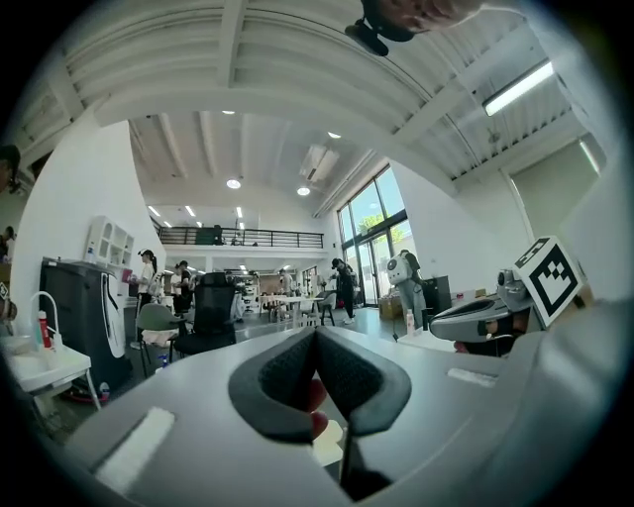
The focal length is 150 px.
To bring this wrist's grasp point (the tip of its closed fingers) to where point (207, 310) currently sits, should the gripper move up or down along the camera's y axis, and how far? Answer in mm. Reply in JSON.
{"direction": "down", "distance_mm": 599}

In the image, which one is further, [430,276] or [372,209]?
[372,209]

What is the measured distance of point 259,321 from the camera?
395.4 centimetres

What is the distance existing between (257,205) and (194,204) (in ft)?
9.066

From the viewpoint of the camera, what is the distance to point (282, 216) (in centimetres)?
682.2

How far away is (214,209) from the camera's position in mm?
5849

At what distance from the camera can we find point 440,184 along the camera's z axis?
205.1 centimetres

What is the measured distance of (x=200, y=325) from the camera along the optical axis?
1.301m

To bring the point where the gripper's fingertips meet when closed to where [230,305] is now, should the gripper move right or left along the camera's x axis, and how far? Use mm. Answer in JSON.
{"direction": "left", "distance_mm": 967}

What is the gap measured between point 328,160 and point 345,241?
10.690 ft

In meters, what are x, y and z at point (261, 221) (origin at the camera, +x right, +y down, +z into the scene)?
(-2.464, -1.389, 6.405)

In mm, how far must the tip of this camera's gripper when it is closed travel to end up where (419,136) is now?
2276

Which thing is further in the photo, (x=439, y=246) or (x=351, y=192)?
(x=351, y=192)

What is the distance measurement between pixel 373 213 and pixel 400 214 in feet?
3.676

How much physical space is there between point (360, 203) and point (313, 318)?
4.787 meters

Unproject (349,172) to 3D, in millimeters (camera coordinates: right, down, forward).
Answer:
(1194, -2861, 4932)

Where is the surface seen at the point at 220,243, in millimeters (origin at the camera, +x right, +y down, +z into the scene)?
(-3875, -368, 5457)

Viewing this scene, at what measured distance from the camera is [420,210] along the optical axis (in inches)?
121.04

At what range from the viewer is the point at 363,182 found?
16.618ft

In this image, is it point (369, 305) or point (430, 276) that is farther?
point (369, 305)

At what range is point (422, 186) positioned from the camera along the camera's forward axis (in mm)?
2966

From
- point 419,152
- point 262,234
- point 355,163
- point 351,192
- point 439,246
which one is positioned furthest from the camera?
point 262,234

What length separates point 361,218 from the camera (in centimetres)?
549.7

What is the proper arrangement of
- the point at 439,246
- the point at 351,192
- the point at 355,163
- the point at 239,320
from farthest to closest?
the point at 351,192 → the point at 355,163 → the point at 239,320 → the point at 439,246

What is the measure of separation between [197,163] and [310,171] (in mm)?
4679

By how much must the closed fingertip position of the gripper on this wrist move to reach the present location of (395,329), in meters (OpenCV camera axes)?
(1.459, 1.369, 2.267)

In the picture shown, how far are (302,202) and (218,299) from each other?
21.444 feet
